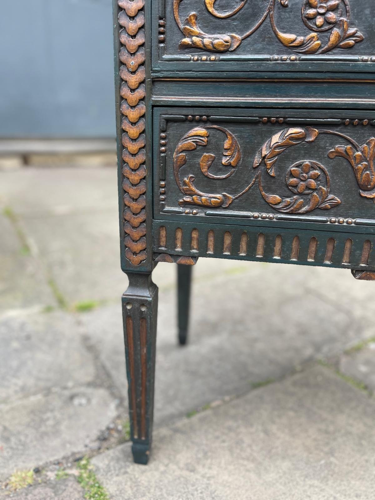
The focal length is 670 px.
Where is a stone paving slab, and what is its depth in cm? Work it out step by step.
Position in the image: (226, 339)
Endpoints: (104, 361), (350, 319)
Apparent span = sqrt((350 - 104)^2 + (361 - 319)^2) = 250 px
True span ≈ 48.9 cm
Distance from the camera = focal length * true span / apparent span = 670 * 48.9 / 250 = 131.1 cm
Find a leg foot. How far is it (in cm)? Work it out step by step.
Position in the image: (140, 358)
Endpoints: (140, 272), (142, 463)
Apparent span = sqrt((142 - 140)^2 + (463 - 272)^2) = 191 px
True span ≈ 26.2 cm
Distance from the camera = focal length * true span / apparent span = 670 * 26.2 / 191 = 91.9 cm
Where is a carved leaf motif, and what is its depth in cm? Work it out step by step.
Position in the image: (282, 145)
Endpoints: (252, 165), (311, 127)
Apparent span = sqrt((311 - 252)^2 + (165 - 127)^2) = 70 px
True span ≈ 8.3 cm
Distance from the camera = focal length * true span / apparent span = 670 * 8.3 / 70 = 79.4 cm
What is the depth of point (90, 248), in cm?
176.8
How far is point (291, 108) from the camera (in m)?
0.792
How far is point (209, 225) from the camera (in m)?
0.856
